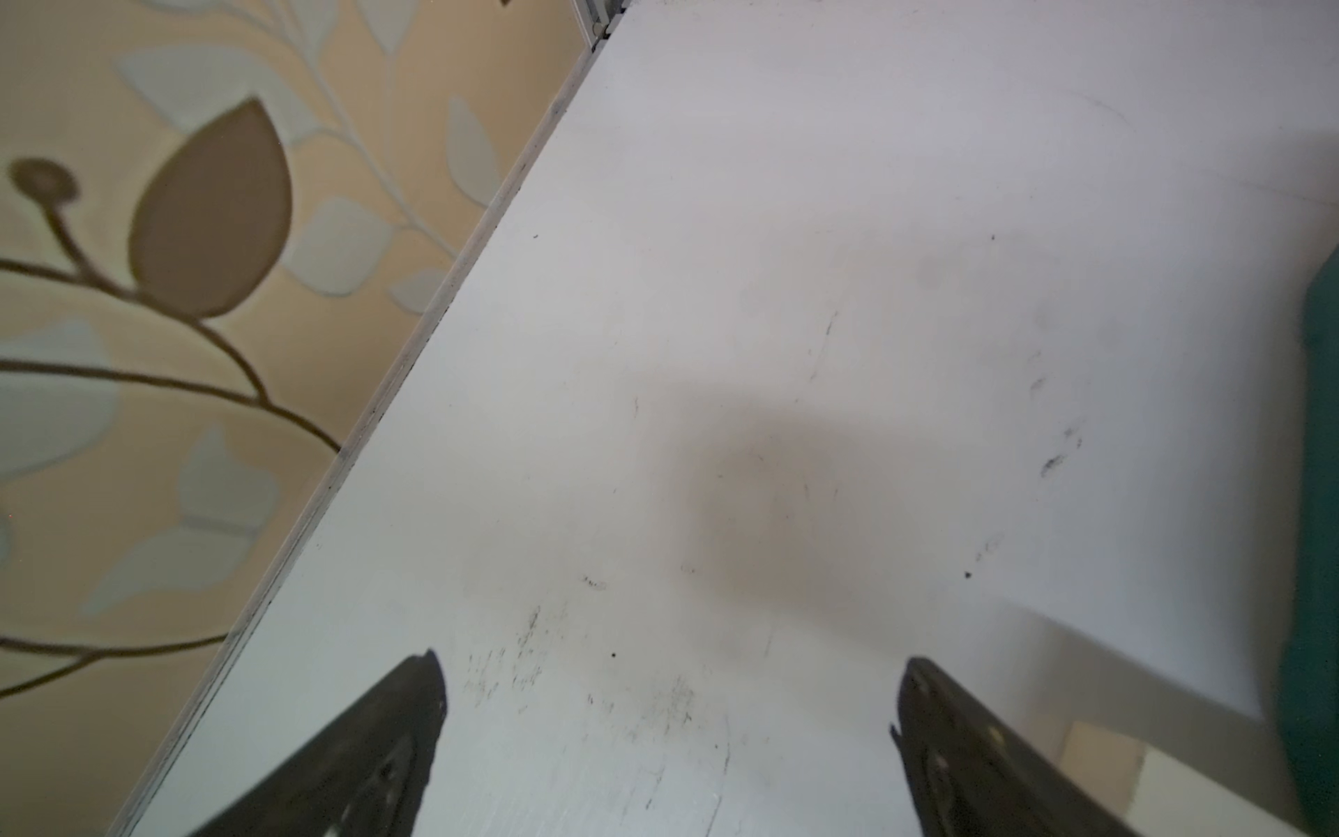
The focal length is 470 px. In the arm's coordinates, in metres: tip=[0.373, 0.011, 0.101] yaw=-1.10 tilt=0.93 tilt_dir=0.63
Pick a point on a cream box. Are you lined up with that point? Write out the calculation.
Cream box: at (1188, 789)
Going straight down, the gripper lands at: (720, 666)
Gap right in the image ~ 0.112 m
Gap up in the image ~ -0.023 m
Image right, in the arm's axes = (cos(yaw), sin(yaw)) = (cos(-1.10), sin(-1.10)) = (0.454, -0.891)
Image up, in the arm's axes = (-sin(yaw), cos(yaw)) = (0.891, 0.454)
Move = gap right * image right + gap up * image up = 0.112 * (0.454, -0.891) + (-0.023) * (0.891, 0.454) = (0.030, -0.110) m
Target = tip + move = (0.373, 0.011) + (0.030, -0.110) = (0.403, -0.099) m
Length of the move = sqrt(0.030**2 + (-0.110)**2) = 0.114 m
Lined up (within 0.02 m)? 0.114 >= 0.02, so no
